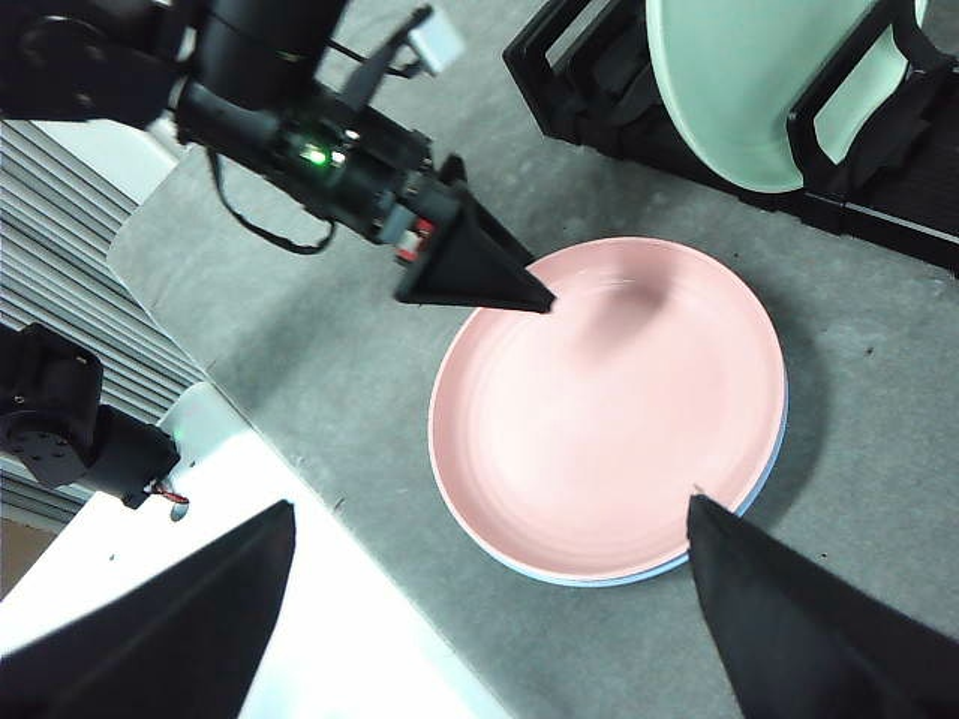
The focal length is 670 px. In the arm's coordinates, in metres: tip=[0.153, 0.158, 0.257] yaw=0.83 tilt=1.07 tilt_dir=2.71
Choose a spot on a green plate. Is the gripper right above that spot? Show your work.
Green plate: at (749, 77)
Spot straight below the gripper: (755, 710)
Error right in the picture ≈ 0.077 m
Error up in the picture ≈ 0.290 m
Picture right, in the arm's axes = (cos(yaw), sin(yaw)) = (cos(0.83), sin(0.83)) = (0.675, 0.738)
Picture up, in the arm's axes = (-sin(yaw), cos(yaw)) = (-0.738, 0.675)
Move = error right · picture right + error up · picture up = 0.077 · (0.675, 0.738) + 0.290 · (-0.738, 0.675) = (-0.162, 0.253) m
Goal = tip + move = (0.153, 0.158) + (-0.162, 0.253) = (-0.009, 0.411) m
Length of the move = √((-0.162)² + 0.253²) = 0.300 m
Lined up (within 0.02 m)? 0.300 ≥ 0.02, so no
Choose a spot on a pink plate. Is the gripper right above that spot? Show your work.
Pink plate: at (615, 421)
Spot straight below the gripper: (755, 710)
Error right in the picture ≈ -0.042 m
Error up in the picture ≈ 0.147 m
Picture right, in the arm's axes = (cos(yaw), sin(yaw)) = (cos(0.83), sin(0.83)) = (0.675, 0.738)
Picture up, in the arm's axes = (-sin(yaw), cos(yaw)) = (-0.738, 0.675)
Move = error right · picture right + error up · picture up = -0.042 · (0.675, 0.738) + 0.147 · (-0.738, 0.675) = (-0.137, 0.068) m
Goal = tip + move = (0.153, 0.158) + (-0.137, 0.068) = (0.016, 0.226) m
Length of the move = √((-0.137)² + 0.068²) = 0.153 m
Lined up (within 0.02 m)? 0.153 ≥ 0.02, so no
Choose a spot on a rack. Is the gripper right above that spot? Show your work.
Rack: at (585, 68)
Spot straight below the gripper: (755, 710)
Error right in the picture ≈ -0.015 m
Error up in the picture ≈ 0.386 m
Picture right, in the arm's axes = (cos(yaw), sin(yaw)) = (cos(0.83), sin(0.83)) = (0.675, 0.738)
Picture up, in the arm's axes = (-sin(yaw), cos(yaw)) = (-0.738, 0.675)
Move = error right · picture right + error up · picture up = -0.015 · (0.675, 0.738) + 0.386 · (-0.738, 0.675) = (-0.295, 0.249) m
Goal = tip + move = (0.153, 0.158) + (-0.295, 0.249) = (-0.142, 0.407) m
Length of the move = √((-0.295)² + 0.249²) = 0.386 m
Lined up (within 0.02 m)? 0.386 ≥ 0.02, so no
